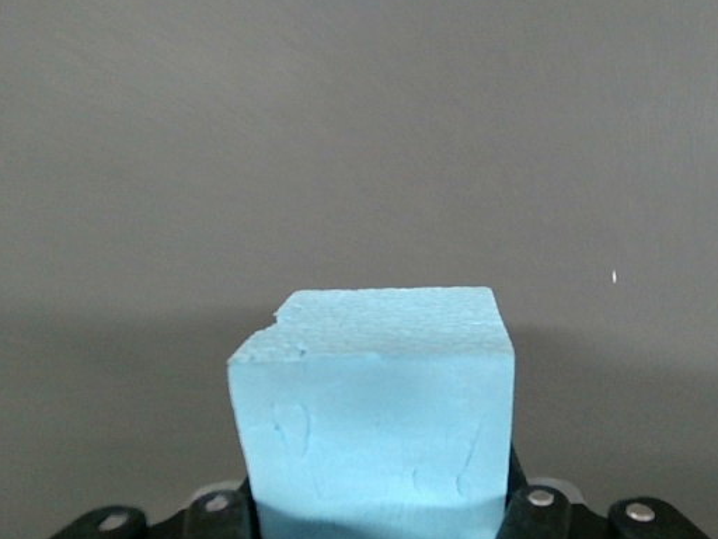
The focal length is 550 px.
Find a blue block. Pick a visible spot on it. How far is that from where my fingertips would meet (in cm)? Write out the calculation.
Where the fingertips would meet: pixel (395, 475), depth: about 16.4 cm
Blue block: pixel (373, 393), depth: about 10.4 cm
Forward = object depth - fingertip depth = 10.4 - 16.4 = -6.0 cm
Right of the fingertips: about 0.0 cm
Down from the fingertips: about -3.9 cm
Straight-line distance = sqrt(forward^2 + right^2 + down^2) = sqrt((-6.0)^2 + 0.0^2 + (-3.9)^2) = 7.2 cm
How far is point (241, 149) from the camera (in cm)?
23.3
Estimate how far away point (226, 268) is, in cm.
23.8
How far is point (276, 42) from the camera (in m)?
0.23
